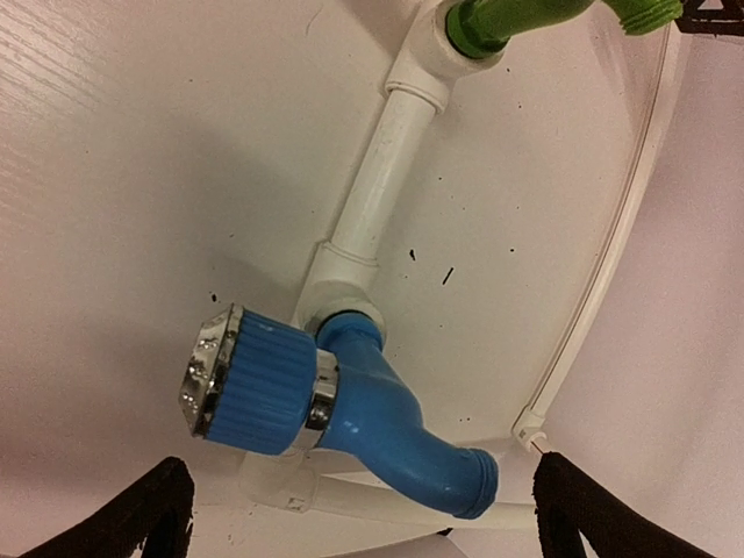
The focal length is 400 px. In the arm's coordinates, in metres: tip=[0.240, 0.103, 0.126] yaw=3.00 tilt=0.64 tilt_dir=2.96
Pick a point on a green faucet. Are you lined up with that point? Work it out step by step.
Green faucet: at (512, 23)
Spot straight below the gripper: (352, 459)
Error right in the picture ≈ 0.096 m
Error up in the picture ≈ 0.117 m
Picture right, in the arm's axes = (cos(yaw), sin(yaw)) = (cos(3.00), sin(3.00)) = (-0.990, 0.141)
Picture up, in the arm's axes = (-sin(yaw), cos(yaw)) = (-0.141, -0.990)
Move = error right × picture right + error up × picture up = 0.096 × (-0.990, 0.141) + 0.117 × (-0.141, -0.990) = (-0.112, -0.102) m
Goal = tip + move = (0.240, 0.103) + (-0.112, -0.102) = (0.128, 0.001) m
Length of the move = √((-0.112)² + (-0.102)²) = 0.151 m
Lined up (within 0.02 m)? 0.151 ≥ 0.02, so no
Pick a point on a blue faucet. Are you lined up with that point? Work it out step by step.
Blue faucet: at (338, 407)
Spot straight below the gripper: (352, 459)
Error right in the picture ≈ 0.001 m
Error up in the picture ≈ 0.014 m
Picture right, in the arm's axes = (cos(yaw), sin(yaw)) = (cos(3.00), sin(3.00)) = (-0.990, 0.141)
Picture up, in the arm's axes = (-sin(yaw), cos(yaw)) = (-0.141, -0.990)
Move = error right × picture right + error up × picture up = 0.001 × (-0.990, 0.141) + 0.014 × (-0.141, -0.990) = (-0.003, -0.014) m
Goal = tip + move = (0.240, 0.103) + (-0.003, -0.014) = (0.237, 0.089) m
Length of the move = √((-0.003)² + (-0.014)²) = 0.014 m
Lined up (within 0.02 m)? 0.014 < 0.02, so yes
